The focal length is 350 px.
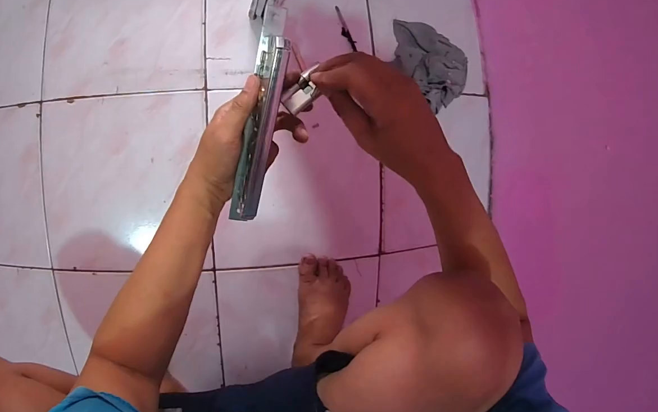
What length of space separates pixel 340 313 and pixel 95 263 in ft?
1.445

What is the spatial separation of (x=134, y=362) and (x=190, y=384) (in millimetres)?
365

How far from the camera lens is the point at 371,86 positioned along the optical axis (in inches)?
10.21

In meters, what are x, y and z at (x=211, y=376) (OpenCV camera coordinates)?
(-0.210, 0.341, 0.591)

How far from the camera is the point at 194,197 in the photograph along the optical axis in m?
0.334

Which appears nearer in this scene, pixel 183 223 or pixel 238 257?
pixel 183 223

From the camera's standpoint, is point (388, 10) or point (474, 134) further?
point (474, 134)

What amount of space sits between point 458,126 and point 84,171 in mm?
690

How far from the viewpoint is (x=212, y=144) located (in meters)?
0.314

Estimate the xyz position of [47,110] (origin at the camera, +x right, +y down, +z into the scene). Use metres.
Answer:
(-0.465, -0.152, 0.419)

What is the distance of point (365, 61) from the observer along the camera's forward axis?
26.6 cm

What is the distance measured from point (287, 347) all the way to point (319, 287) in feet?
0.463

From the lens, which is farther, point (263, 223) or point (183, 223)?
point (263, 223)

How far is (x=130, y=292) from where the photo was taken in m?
0.298

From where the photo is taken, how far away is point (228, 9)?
0.504m

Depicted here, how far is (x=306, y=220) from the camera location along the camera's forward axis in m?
0.597

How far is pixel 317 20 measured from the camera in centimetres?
54.5

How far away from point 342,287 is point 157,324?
35.5cm

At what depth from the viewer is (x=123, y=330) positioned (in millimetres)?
284

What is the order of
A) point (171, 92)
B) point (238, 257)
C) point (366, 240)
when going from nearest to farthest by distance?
1. point (171, 92)
2. point (238, 257)
3. point (366, 240)

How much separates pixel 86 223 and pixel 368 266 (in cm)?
50.9

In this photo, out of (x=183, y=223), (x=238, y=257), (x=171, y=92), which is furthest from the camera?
(x=238, y=257)

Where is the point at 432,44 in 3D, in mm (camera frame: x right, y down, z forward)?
(214, -299, 596)
